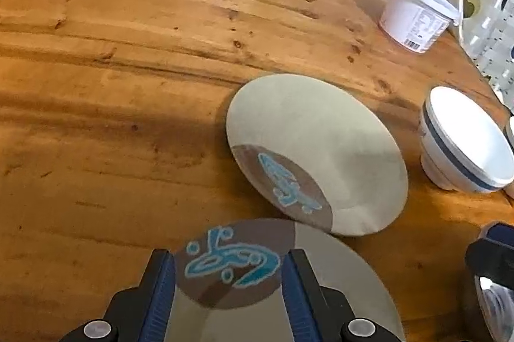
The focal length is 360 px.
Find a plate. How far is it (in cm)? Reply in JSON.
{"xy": [314, 151], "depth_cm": 26.6}
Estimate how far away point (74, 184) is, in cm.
20.9
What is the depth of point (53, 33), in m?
0.289
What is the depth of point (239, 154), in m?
0.230
